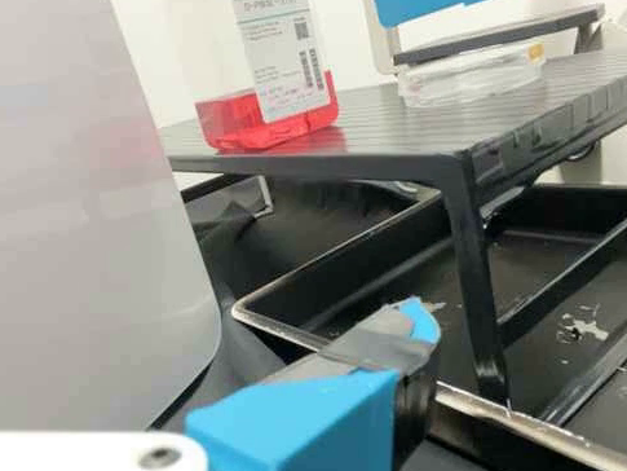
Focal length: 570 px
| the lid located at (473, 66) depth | 33.7 cm. |
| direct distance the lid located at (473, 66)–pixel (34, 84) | 24.4 cm. |
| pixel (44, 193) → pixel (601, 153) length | 47.8 cm. |
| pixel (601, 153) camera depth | 54.7 cm. |
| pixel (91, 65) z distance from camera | 35.0 cm. |
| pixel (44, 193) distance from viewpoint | 32.5 cm. |
